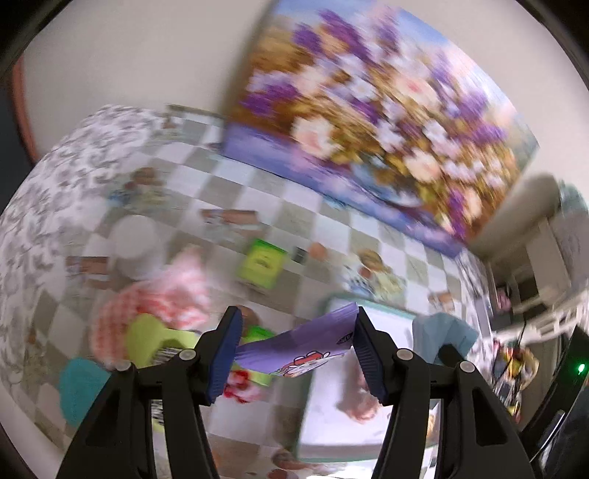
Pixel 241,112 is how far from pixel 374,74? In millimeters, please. Just about 238mm.
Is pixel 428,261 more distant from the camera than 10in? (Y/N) Y
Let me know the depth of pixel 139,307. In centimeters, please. Approximately 20.5cm.
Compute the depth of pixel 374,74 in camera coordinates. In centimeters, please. 26.4cm, roughly.
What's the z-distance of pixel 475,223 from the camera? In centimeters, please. 40.3cm.
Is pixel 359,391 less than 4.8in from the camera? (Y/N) N
